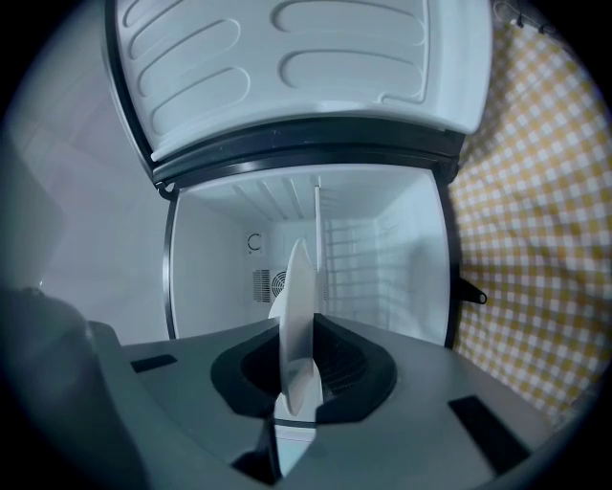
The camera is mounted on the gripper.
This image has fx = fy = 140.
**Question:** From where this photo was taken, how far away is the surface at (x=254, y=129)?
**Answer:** 0.122 m.

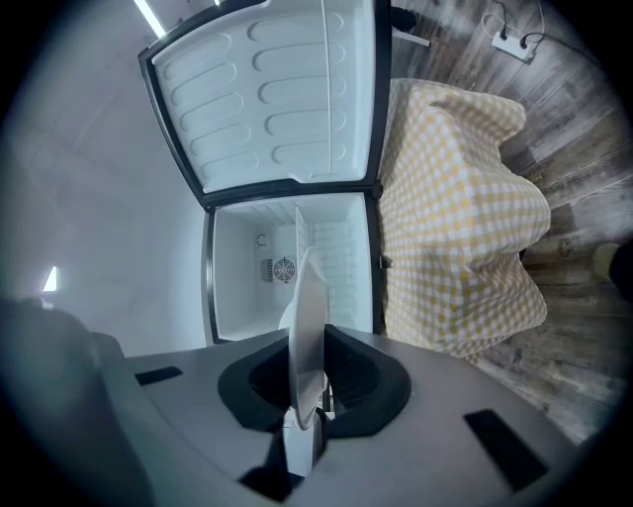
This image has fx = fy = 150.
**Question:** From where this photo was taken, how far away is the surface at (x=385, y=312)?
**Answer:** 0.346 m.

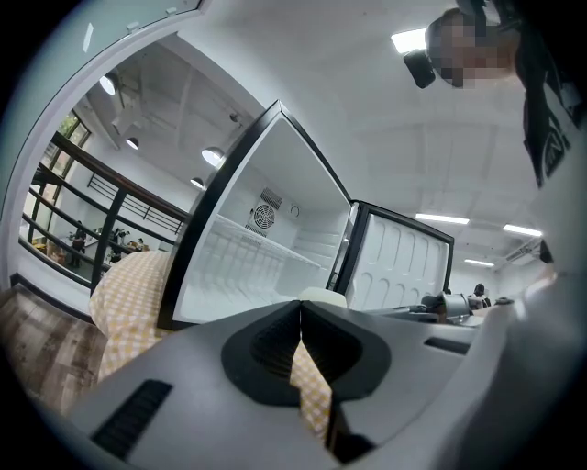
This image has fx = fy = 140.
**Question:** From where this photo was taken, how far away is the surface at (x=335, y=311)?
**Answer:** 0.086 m.

